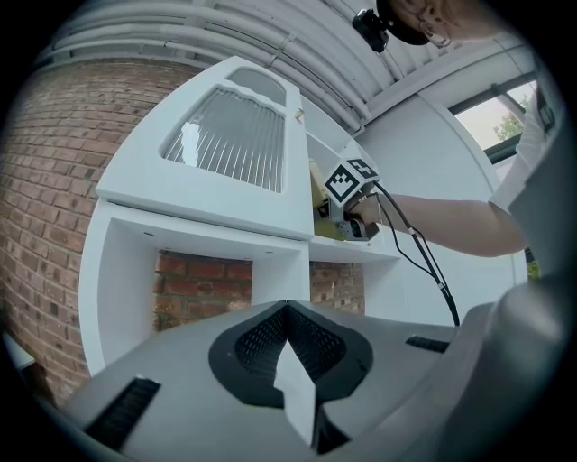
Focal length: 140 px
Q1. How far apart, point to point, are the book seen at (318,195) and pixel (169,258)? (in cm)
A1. Just about 45.0 centimetres.

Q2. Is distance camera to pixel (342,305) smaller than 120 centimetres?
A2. Yes.

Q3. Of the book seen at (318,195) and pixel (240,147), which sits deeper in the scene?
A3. the book seen at (318,195)

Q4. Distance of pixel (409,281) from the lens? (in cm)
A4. Roughly 54.6 centimetres from the viewpoint.

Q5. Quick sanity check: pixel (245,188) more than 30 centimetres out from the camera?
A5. No.

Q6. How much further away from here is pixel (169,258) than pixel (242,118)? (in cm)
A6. Close to 11.0 centimetres.

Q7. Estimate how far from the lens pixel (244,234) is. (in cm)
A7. I'd say 16.9 centimetres.

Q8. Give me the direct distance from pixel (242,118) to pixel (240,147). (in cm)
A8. My estimate is 8.5 centimetres.

